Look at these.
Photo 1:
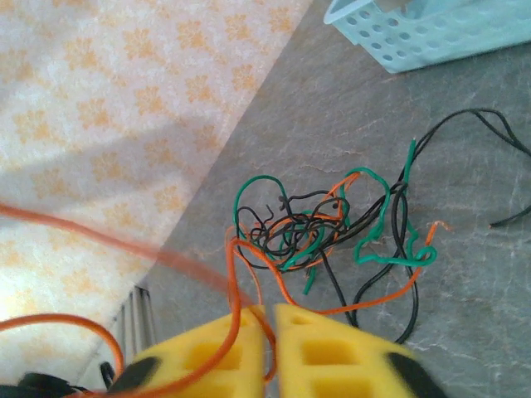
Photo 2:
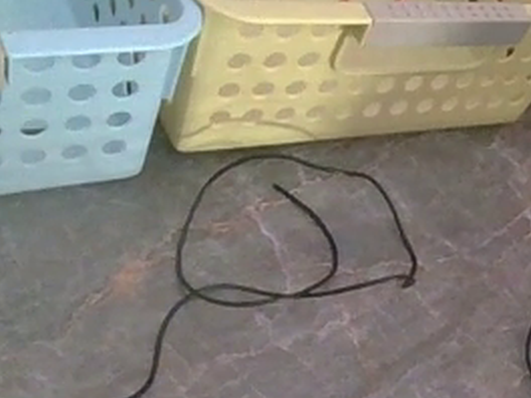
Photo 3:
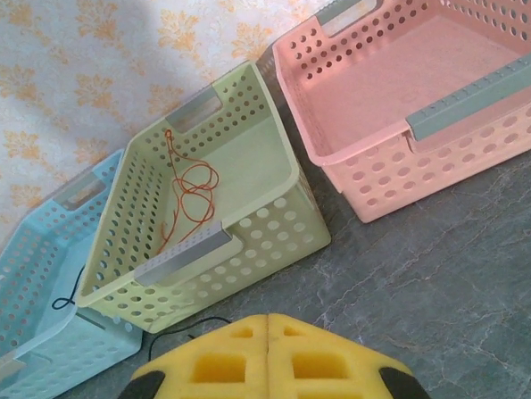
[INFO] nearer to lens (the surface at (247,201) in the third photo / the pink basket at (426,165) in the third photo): the pink basket at (426,165) in the third photo
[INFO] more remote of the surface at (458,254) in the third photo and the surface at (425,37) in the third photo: the surface at (425,37) in the third photo
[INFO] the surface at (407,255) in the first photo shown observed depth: 7.5 inches
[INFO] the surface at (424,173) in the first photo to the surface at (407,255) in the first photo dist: 2.4 inches
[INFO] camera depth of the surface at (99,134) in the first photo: 22.1 inches
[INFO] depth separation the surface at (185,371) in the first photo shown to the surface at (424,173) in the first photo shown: 6.2 inches
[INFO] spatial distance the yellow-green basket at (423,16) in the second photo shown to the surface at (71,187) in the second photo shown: 5.9 inches
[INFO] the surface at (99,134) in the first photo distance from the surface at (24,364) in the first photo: 17.3 inches
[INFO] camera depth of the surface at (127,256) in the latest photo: 14.1 inches
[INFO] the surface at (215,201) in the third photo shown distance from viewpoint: 16.6 inches
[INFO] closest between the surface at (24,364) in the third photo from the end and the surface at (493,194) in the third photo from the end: the surface at (493,194) in the third photo from the end
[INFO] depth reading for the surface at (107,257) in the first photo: 23.9 inches
